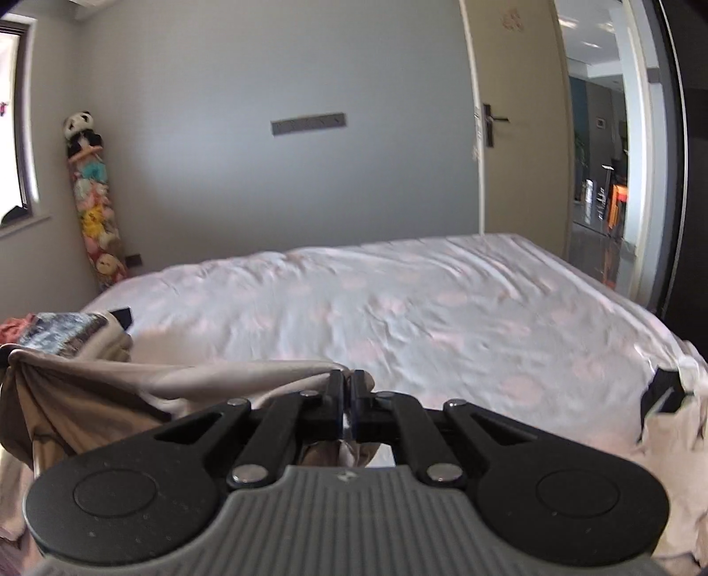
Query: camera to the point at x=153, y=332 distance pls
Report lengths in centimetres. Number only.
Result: 76.2
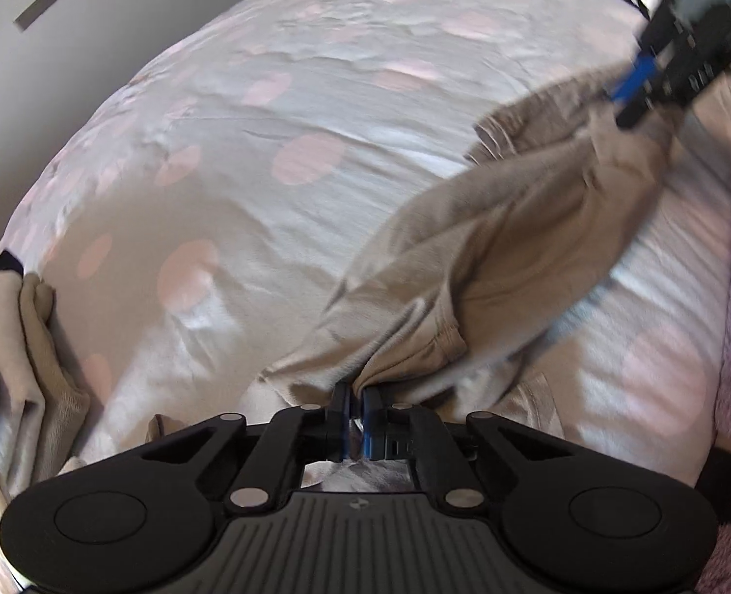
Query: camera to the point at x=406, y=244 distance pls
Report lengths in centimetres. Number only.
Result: 19.5
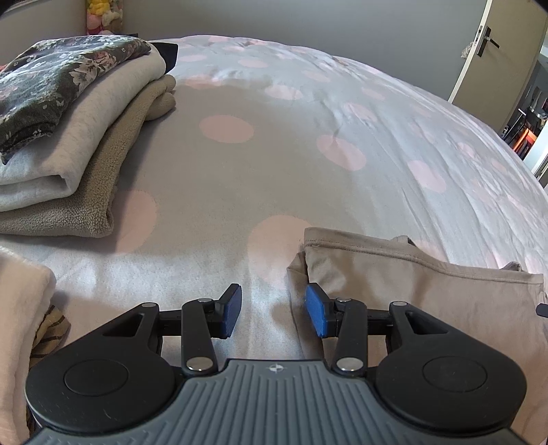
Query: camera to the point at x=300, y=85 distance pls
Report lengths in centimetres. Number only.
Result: 46.4
